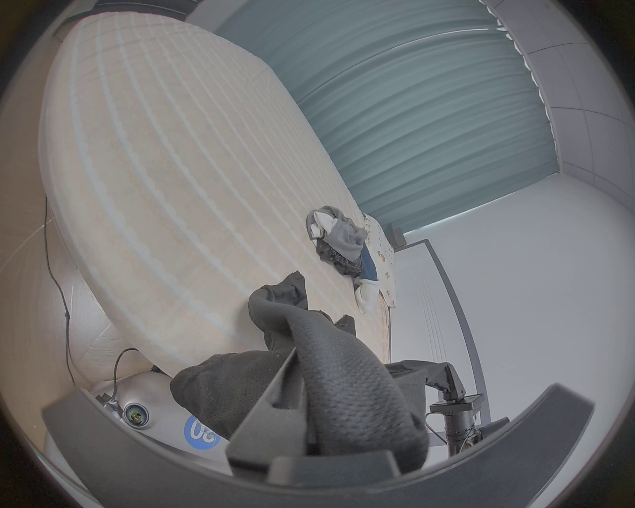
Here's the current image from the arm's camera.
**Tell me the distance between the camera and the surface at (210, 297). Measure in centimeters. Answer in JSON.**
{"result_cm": 23.9}

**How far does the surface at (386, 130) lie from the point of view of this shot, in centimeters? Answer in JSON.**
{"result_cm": 127.4}

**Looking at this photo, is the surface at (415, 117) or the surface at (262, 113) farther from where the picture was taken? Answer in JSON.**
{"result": "surface at (415, 117)"}

